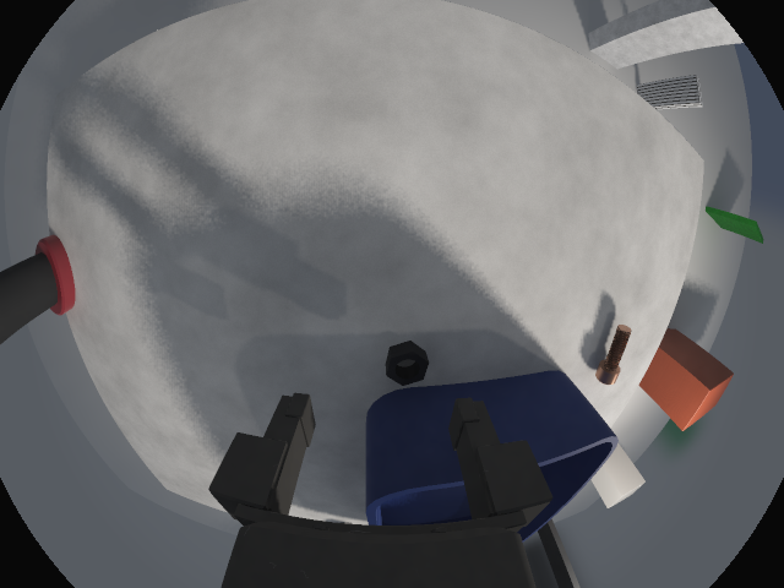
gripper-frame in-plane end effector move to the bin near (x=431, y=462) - Right by 2.7 cm / down by 3.6 cm
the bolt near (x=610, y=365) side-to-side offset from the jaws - Right by 21.2 cm
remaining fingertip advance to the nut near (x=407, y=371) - 5.5 cm
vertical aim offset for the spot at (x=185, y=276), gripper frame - Up by 5.9 cm
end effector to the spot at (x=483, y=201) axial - 6.0 cm
